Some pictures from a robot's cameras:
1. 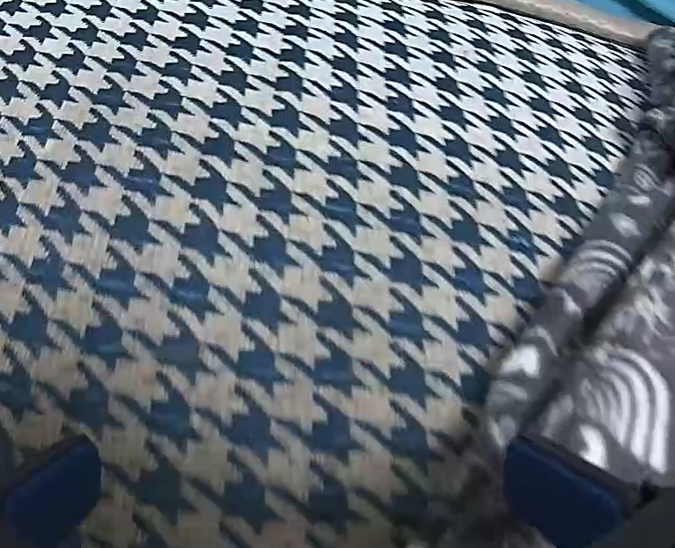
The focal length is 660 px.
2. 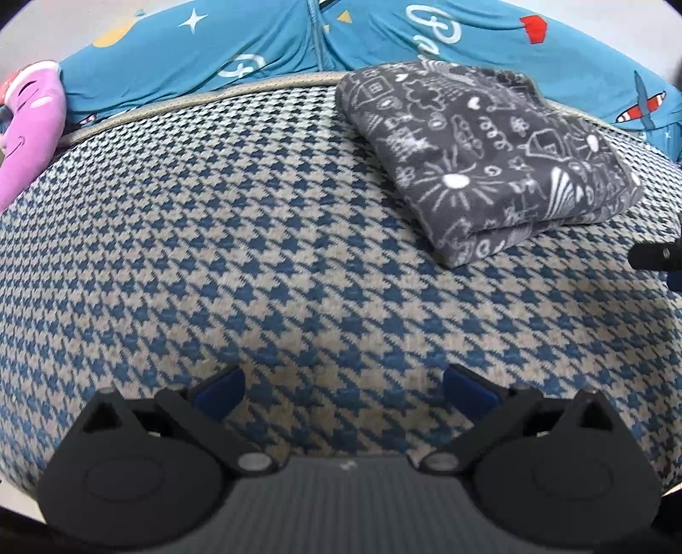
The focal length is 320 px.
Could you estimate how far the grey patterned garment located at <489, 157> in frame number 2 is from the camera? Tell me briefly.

19.8 cm from the camera.

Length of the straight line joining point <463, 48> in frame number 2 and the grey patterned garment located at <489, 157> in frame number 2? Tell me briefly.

Best guess: 30.9 cm.

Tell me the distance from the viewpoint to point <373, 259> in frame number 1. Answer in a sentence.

It's 23.3 cm away.

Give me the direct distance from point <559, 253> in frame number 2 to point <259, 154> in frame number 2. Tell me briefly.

roughly 28.4 cm

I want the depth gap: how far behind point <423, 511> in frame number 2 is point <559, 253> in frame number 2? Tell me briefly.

Estimated 17.2 cm.

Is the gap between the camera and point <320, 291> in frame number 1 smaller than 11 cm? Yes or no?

No.

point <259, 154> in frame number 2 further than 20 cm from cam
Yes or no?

Yes.

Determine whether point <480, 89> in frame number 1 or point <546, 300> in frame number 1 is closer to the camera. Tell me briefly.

Point <546, 300> in frame number 1, by the look of it.

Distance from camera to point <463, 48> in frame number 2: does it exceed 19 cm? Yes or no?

Yes.

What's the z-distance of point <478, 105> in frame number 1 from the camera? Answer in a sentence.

The depth is 29.5 cm.

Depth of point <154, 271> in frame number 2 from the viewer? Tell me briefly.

Around 20.2 cm.

